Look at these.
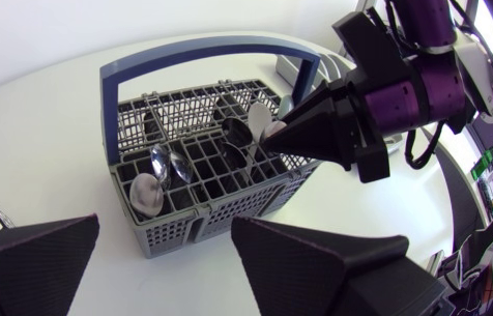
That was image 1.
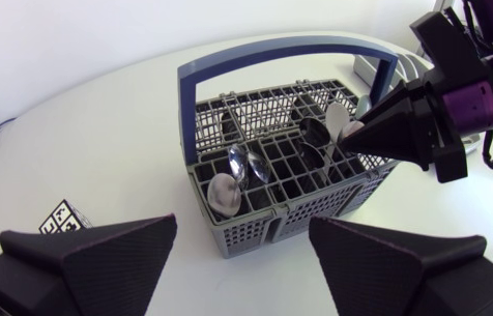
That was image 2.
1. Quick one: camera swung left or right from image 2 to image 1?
Right
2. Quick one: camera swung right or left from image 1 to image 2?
Left
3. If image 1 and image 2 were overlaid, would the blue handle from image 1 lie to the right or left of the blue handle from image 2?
Left
